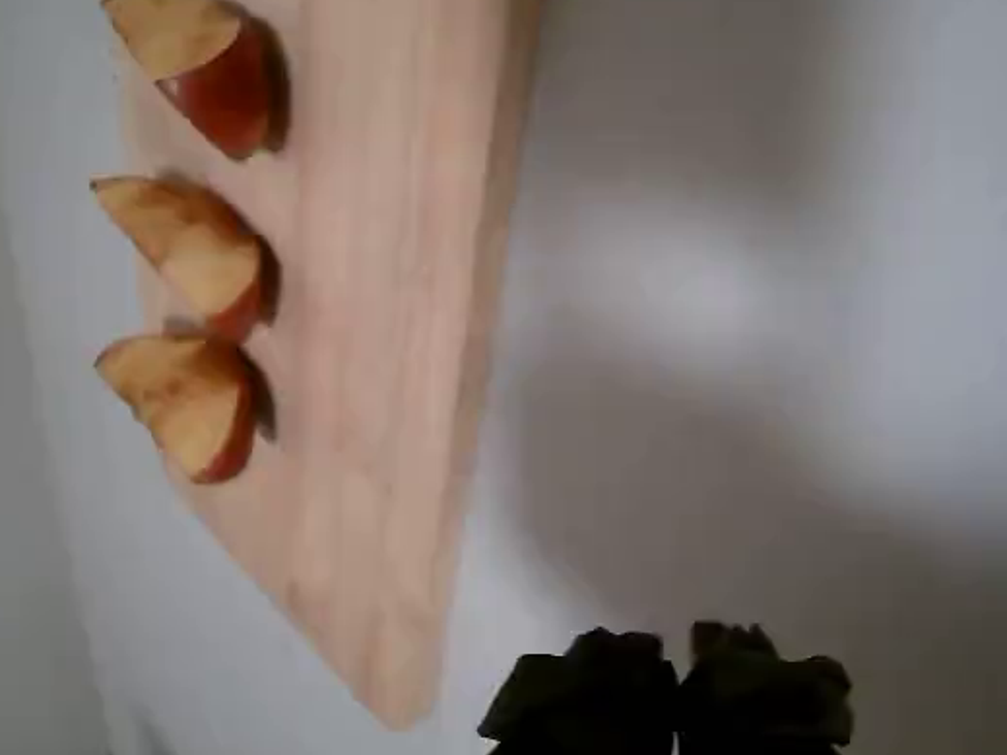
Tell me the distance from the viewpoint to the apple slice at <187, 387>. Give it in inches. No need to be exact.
roughly 6in
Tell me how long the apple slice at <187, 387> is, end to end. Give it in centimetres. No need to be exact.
roughly 4cm
